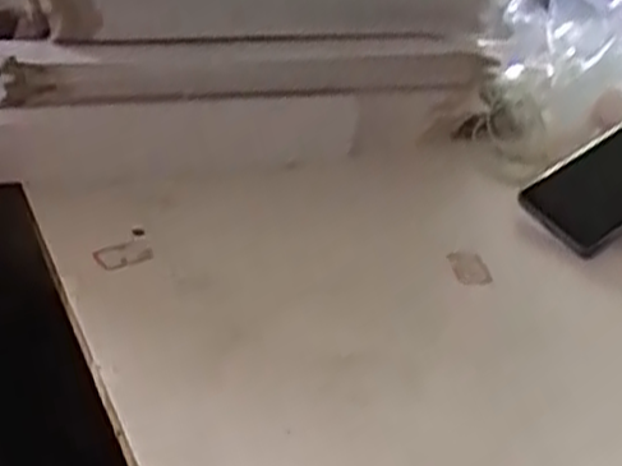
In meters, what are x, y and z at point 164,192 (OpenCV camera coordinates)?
(-0.097, -0.027, 0.657)

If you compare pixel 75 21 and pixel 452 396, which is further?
pixel 75 21

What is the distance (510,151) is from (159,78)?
288 millimetres

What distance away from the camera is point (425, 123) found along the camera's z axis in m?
0.775

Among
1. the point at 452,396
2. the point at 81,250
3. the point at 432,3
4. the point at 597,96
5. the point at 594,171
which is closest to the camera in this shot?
the point at 452,396

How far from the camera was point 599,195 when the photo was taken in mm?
701

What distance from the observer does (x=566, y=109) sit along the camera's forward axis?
2.650 feet

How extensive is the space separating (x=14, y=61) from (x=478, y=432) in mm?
396

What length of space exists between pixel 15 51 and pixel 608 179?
16.37 inches

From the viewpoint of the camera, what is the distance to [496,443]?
549 millimetres

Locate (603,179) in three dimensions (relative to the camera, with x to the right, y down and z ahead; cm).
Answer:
(20.2, -3.7, 70.8)

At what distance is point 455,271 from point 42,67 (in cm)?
31.5

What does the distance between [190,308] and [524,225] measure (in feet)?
0.799

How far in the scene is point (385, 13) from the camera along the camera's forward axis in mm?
961

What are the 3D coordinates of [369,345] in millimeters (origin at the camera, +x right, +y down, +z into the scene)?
(33, 64, 572)

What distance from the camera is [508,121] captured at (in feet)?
2.623

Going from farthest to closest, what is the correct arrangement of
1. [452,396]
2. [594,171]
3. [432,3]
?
[432,3]
[594,171]
[452,396]

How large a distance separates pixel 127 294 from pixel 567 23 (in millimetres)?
436

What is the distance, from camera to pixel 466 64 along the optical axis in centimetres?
77.8

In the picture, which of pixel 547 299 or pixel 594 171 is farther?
pixel 594 171

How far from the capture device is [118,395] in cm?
51.6

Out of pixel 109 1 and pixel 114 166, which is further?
pixel 109 1

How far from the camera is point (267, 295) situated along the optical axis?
0.592m
